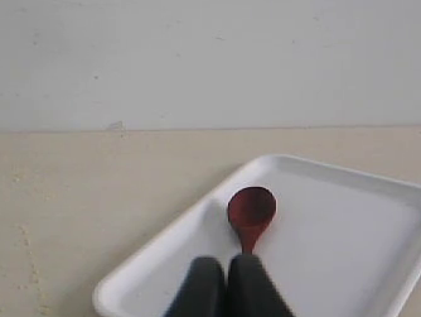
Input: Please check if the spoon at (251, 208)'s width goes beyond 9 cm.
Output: No
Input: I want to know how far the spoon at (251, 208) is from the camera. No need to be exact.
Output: 53 cm
